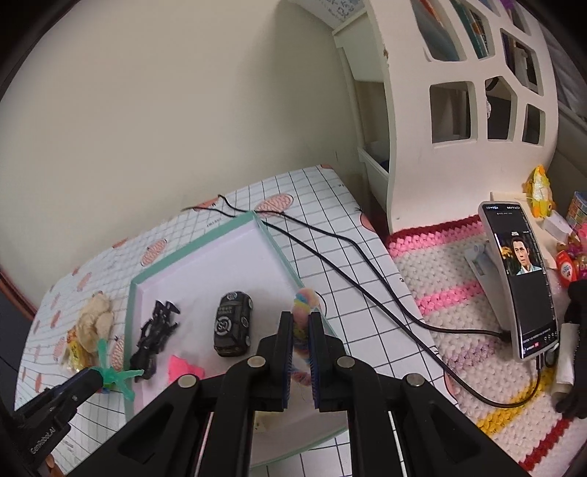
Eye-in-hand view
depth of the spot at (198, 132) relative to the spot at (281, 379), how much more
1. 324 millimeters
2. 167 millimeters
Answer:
1. 324 millimeters
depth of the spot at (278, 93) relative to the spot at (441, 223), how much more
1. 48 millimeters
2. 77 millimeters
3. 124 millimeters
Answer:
3. 124 millimeters
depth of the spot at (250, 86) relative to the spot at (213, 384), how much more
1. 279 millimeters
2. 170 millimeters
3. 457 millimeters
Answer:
1. 279 millimeters
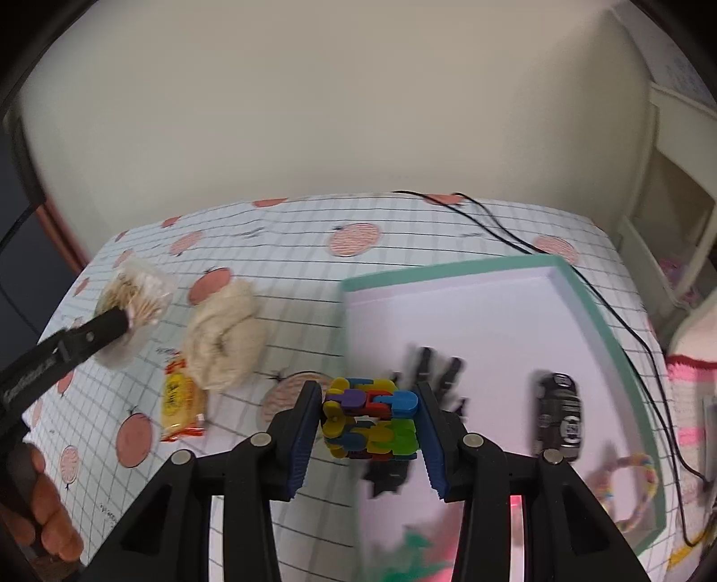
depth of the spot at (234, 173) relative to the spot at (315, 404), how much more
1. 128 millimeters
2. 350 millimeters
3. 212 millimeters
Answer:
2. 350 millimeters
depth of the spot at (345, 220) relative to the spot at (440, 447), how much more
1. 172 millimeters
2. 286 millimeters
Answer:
2. 286 millimeters
